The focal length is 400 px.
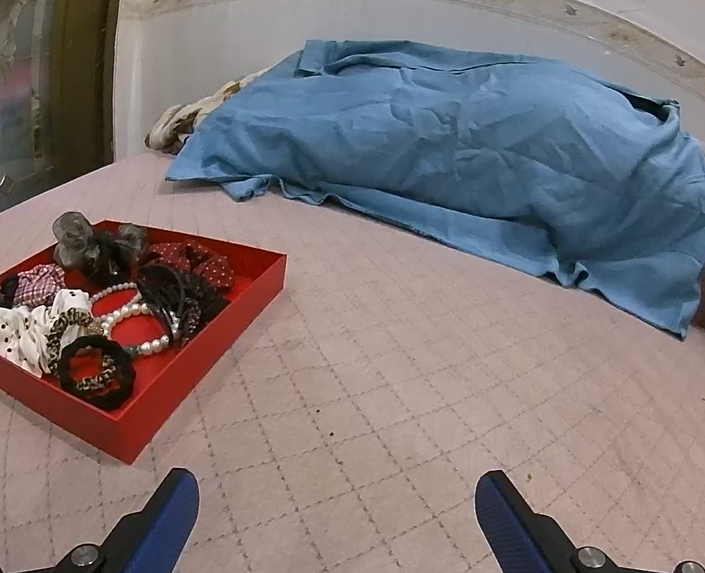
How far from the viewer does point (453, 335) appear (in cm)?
35.2

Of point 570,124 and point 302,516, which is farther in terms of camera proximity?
point 570,124

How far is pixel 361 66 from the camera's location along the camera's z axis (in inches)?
31.97

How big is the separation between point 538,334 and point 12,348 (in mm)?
464

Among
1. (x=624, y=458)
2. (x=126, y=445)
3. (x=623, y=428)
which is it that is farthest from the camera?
(x=623, y=428)

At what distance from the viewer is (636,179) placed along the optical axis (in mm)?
502

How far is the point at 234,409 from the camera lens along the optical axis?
0.228 meters

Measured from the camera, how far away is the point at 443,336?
0.349 metres

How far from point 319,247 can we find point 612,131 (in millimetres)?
506

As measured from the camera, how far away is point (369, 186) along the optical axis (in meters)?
0.641

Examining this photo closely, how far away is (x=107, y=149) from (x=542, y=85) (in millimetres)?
1241

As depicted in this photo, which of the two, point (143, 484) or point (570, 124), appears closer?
point (143, 484)

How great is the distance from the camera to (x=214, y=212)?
54.5 cm

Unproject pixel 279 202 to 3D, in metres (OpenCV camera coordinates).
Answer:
(-0.115, -0.138, 0.628)

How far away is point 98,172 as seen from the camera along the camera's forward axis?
73.5cm

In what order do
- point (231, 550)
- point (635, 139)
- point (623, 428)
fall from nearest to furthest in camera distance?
1. point (231, 550)
2. point (623, 428)
3. point (635, 139)

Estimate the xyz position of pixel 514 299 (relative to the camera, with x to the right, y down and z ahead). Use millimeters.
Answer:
(191, 10, 445)

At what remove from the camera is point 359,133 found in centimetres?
62.0

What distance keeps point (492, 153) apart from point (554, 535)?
0.586m

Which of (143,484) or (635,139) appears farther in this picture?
(635,139)

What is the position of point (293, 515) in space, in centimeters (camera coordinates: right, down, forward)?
(-2.8, 11.0, 16.8)

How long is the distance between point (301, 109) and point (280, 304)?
0.500 metres

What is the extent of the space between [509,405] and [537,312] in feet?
0.608
